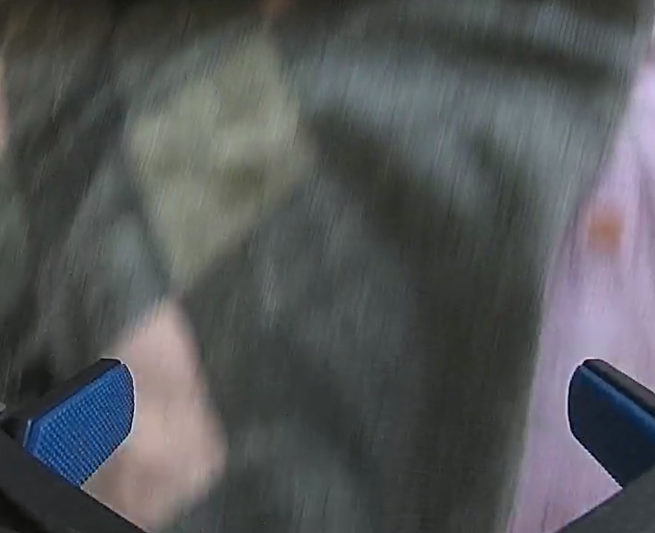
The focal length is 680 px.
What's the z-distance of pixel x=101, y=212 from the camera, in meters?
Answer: approximately 0.232 meters
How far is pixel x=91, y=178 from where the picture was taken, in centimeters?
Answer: approximately 23.8 centimeters
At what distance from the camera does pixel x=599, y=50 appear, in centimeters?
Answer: approximately 18.3 centimeters
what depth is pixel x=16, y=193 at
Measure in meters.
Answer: approximately 0.254 meters
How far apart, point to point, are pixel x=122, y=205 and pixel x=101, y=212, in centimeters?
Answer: approximately 0.9 centimeters
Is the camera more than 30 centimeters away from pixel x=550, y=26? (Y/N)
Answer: N
